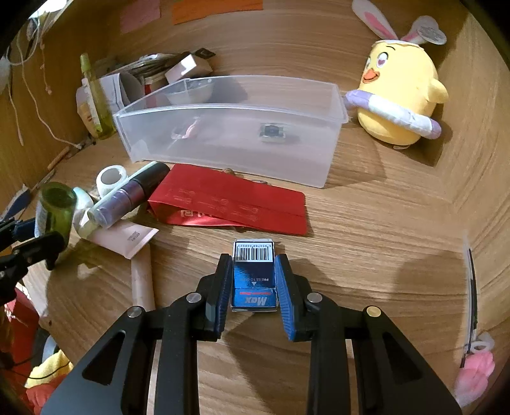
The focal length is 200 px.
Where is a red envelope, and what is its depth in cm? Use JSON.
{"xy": [232, 204], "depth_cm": 15.0}
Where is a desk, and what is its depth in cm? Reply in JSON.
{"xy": [366, 255], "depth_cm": 12.8}
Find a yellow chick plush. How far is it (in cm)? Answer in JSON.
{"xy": [398, 95], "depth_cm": 15.9}
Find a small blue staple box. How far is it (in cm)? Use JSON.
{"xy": [254, 277], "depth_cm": 11.3}
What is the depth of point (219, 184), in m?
0.162
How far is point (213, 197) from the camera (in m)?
0.151
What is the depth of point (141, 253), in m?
0.124
